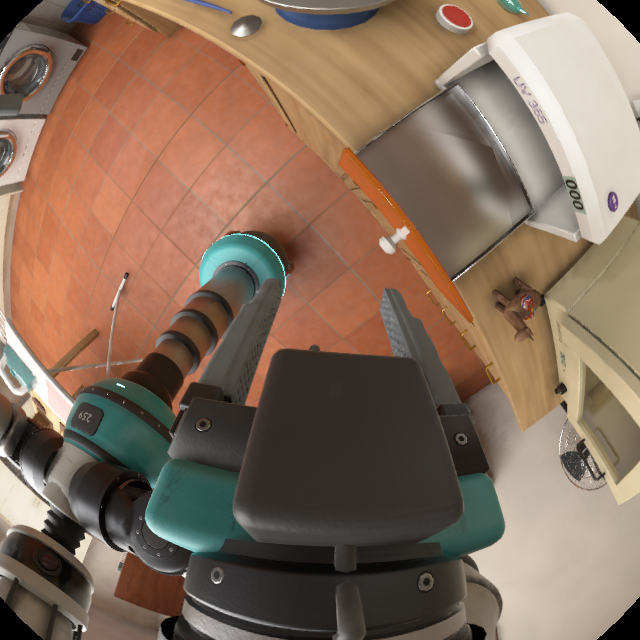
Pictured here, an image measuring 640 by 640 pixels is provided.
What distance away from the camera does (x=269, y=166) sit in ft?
3.428

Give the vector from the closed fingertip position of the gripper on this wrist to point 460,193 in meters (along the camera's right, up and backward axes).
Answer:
(0.196, 0.166, -0.132)

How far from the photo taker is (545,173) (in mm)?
262

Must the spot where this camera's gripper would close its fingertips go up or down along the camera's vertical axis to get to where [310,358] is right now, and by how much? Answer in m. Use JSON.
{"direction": "down", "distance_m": 0.024}

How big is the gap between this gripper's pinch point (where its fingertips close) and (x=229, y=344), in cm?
8.5

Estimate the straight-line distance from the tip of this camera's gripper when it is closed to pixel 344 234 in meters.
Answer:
1.112

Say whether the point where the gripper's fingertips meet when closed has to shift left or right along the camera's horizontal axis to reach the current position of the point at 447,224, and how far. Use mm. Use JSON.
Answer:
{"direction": "right", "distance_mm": 179}

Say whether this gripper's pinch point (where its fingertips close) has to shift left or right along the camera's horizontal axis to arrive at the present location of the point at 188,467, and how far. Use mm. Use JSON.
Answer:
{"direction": "left", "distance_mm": 37}

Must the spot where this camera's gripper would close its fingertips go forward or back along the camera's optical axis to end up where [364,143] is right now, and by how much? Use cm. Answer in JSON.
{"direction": "forward", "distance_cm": 12.6}

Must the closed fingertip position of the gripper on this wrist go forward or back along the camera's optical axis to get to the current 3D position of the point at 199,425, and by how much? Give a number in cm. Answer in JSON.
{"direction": "back", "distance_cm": 11.3}

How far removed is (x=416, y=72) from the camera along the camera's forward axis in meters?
0.228

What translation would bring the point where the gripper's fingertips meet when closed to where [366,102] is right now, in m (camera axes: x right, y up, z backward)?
(0.057, 0.288, -0.094)

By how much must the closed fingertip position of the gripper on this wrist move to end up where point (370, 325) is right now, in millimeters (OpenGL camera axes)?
(280, -48, -1267)

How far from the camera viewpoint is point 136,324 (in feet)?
4.908

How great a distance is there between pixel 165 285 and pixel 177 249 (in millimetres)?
256

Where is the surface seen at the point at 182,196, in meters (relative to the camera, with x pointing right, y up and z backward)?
(-0.727, 0.653, -1.104)

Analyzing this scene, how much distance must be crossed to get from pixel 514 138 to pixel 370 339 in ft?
4.257

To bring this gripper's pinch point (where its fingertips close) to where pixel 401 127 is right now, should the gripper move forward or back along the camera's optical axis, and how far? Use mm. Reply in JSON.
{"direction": "forward", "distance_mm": 95}

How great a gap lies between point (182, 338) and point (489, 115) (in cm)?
70.8

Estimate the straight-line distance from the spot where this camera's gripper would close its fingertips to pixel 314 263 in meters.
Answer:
1.140
